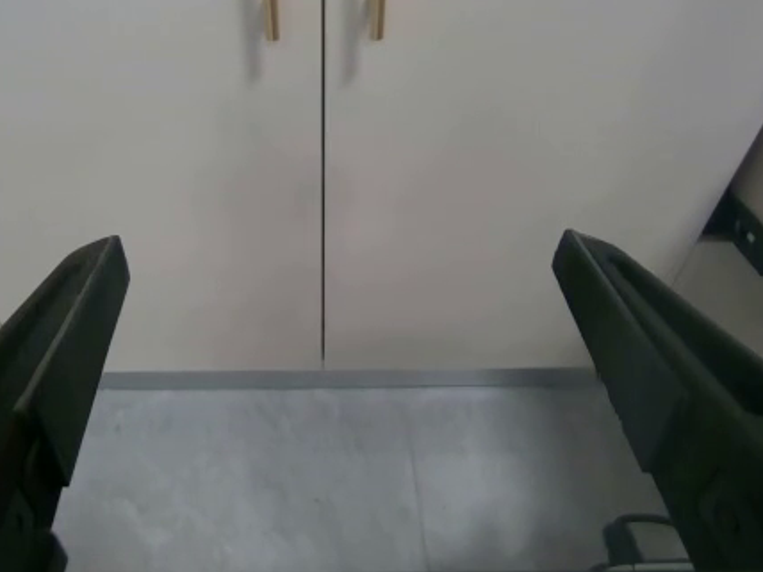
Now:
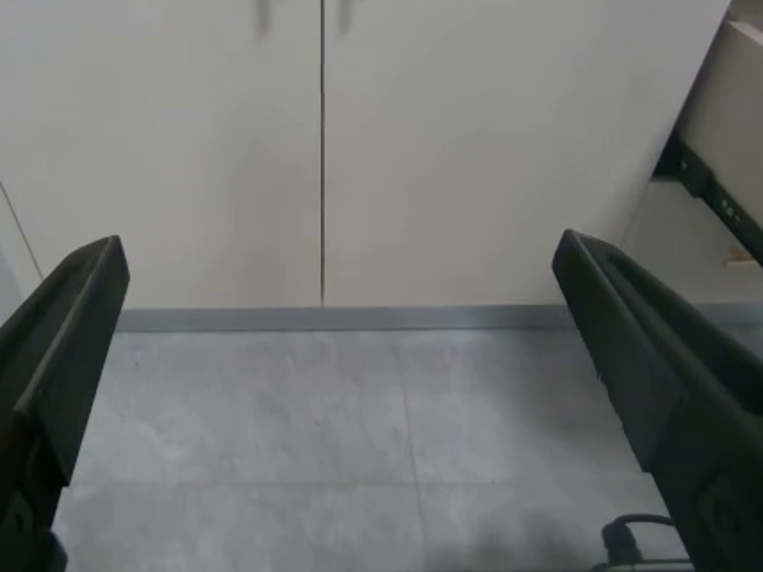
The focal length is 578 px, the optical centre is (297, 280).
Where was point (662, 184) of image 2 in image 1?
[715, 244]
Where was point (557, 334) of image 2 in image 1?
[581, 390]
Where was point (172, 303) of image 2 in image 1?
[155, 365]
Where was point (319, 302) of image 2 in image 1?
[320, 363]
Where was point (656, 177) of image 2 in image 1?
[709, 235]
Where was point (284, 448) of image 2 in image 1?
[280, 531]
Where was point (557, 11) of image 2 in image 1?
[603, 57]
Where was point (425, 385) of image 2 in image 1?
[437, 454]
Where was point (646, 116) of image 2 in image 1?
[699, 172]
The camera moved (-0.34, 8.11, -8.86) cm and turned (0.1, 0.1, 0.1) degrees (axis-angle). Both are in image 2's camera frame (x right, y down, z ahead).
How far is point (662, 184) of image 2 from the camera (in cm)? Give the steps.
Match in image 1: (715, 244)
Lens distortion: too large to triangulate
Depth ≈ 70.5 cm
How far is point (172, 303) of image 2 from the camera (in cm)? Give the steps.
Match in image 1: (155, 365)
Lens distortion: small
Without the rotation = (155, 365) rotated by (-0.1, -0.1, -0.1) degrees = (154, 366)
Shift in y = 366 - 303 = 63 px
Pixels from centre = 366 - 280 = 86 px
Depth = (focal length * move down - pixels from centre * move ahead) / shift = (578 * 8.11 - 86 * (-8.86)) / 63 = (4687.58 - (-761.96)) / 63 = 5449.54 / 63 = 86.5 cm
